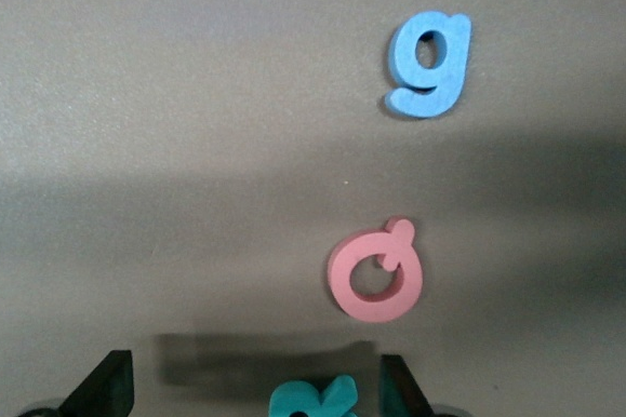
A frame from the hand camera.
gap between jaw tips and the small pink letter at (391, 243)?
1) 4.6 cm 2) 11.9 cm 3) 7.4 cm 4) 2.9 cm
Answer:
3)
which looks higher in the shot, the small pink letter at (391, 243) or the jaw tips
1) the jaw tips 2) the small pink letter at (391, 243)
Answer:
2)
